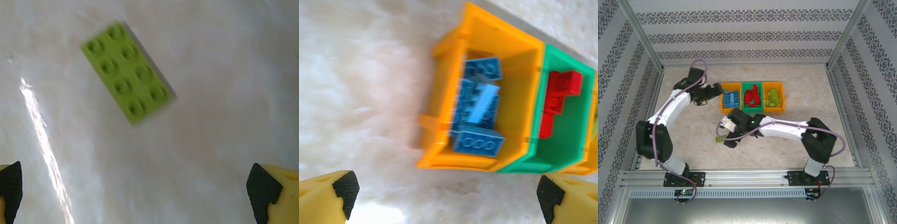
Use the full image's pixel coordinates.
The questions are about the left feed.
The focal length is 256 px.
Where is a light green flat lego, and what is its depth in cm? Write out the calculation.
Pixel: (127, 74)
Endpoints: (100, 31), (154, 111)
Size in pixels = sqrt((154 - 100)**2 + (111 - 31)**2) = 97 px
Real size ~ 6.4 cm
Distance from the camera = focal length * real size / size in pixels = 256 * 6.4 / 97 = 16.9 cm
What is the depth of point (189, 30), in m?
0.177
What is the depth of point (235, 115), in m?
0.168
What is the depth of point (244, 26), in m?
0.175
